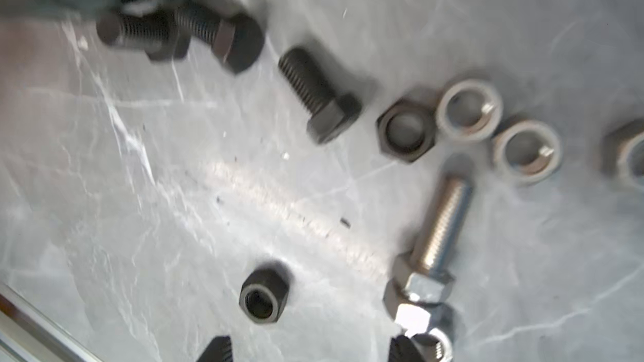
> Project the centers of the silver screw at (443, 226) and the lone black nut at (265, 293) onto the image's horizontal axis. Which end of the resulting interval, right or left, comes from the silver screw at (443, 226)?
right
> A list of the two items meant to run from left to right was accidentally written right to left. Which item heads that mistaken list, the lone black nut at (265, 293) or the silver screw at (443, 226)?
the silver screw
